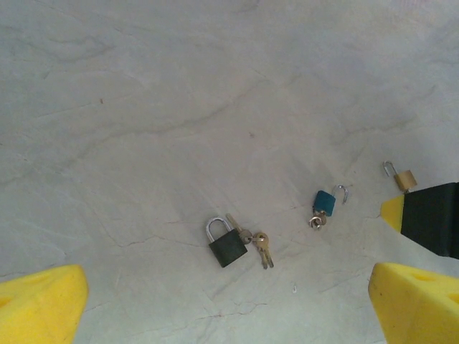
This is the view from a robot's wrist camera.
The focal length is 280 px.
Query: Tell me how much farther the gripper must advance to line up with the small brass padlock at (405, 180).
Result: 28 centimetres.
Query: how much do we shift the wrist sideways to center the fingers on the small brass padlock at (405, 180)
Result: Right: 26 centimetres.
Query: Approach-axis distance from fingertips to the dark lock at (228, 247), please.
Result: 16 centimetres.
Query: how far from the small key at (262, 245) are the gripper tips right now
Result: 23 centimetres.
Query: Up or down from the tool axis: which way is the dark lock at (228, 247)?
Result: Down.
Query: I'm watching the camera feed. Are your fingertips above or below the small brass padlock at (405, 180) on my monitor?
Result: Below.
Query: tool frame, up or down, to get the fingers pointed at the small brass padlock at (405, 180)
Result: Down.
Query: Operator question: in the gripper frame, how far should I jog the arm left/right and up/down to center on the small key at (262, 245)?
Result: Right: 4 centimetres and down: 14 centimetres.
